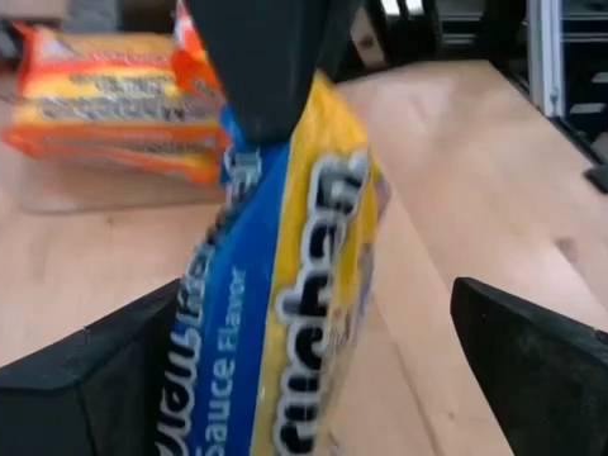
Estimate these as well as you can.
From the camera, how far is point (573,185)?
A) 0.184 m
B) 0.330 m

B

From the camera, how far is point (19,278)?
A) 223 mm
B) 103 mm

A

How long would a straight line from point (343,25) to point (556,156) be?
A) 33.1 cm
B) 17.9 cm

A

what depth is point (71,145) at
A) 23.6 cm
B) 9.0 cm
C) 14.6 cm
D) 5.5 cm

A

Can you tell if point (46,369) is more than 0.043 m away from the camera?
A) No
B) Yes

B

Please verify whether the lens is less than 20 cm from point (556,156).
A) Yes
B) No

B

